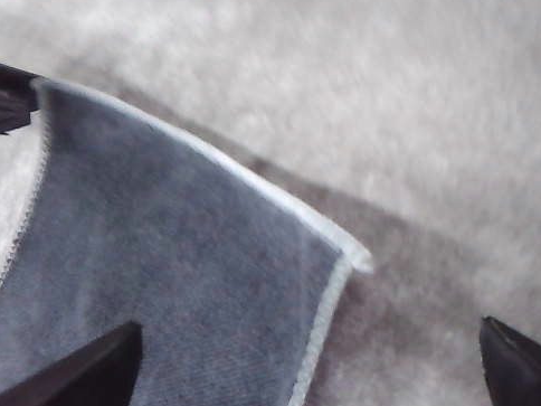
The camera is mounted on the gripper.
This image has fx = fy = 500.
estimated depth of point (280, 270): 180 millimetres
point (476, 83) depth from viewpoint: 155 millimetres
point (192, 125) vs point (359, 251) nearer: point (359, 251)
